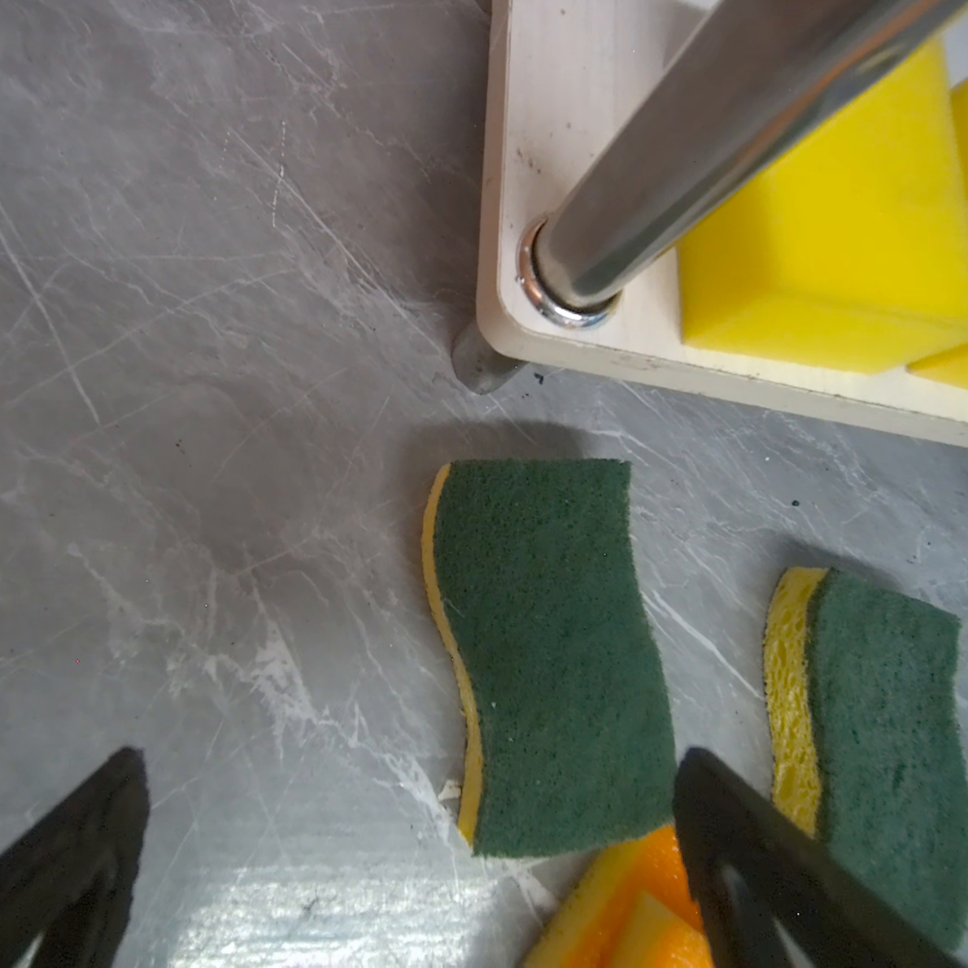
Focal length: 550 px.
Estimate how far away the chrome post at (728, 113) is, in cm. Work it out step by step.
Actual span: about 2.4 cm
Edges: (679, 54), (771, 163)
Apparent span = sqrt((771 - 679)^2 + (163 - 54)^2) = 143 px
Depth = focal length * actual span / apparent span = 550 * 2.4 / 143 = 9.2 cm
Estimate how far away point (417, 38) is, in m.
0.23
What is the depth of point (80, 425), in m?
0.17
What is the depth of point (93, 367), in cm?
17.4
